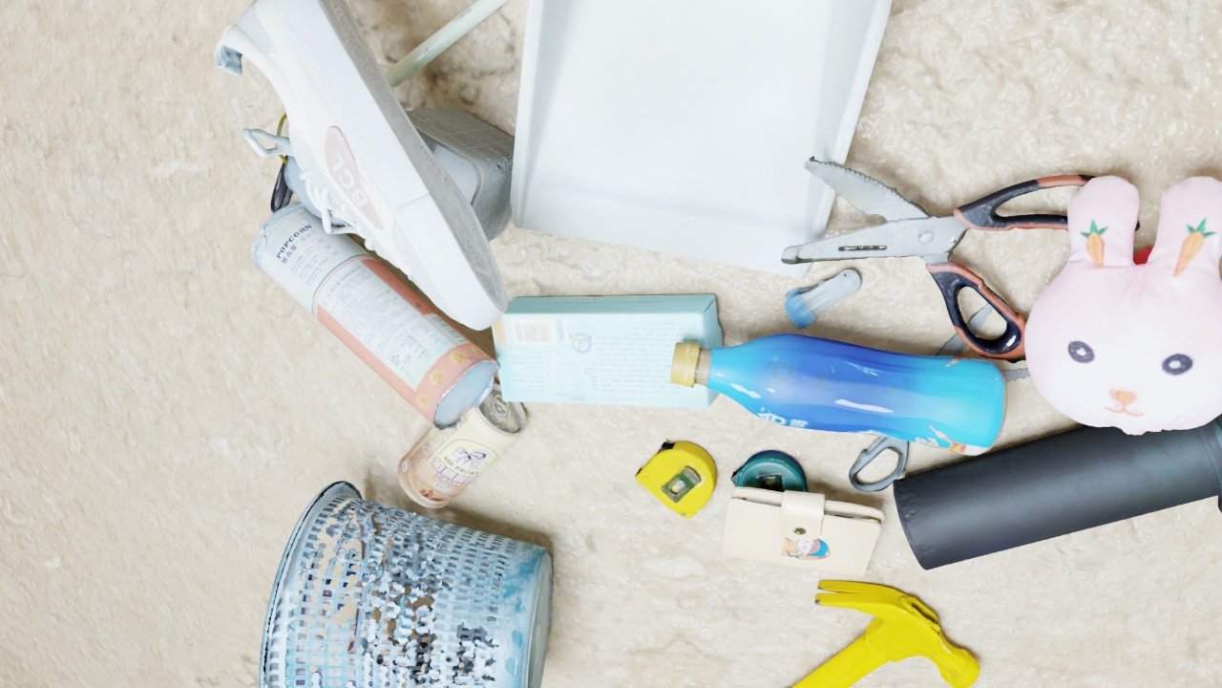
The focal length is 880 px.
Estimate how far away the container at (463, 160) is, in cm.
63.9
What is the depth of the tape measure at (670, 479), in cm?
70.9
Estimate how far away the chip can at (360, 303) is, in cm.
69.5
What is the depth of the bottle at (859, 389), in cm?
60.0
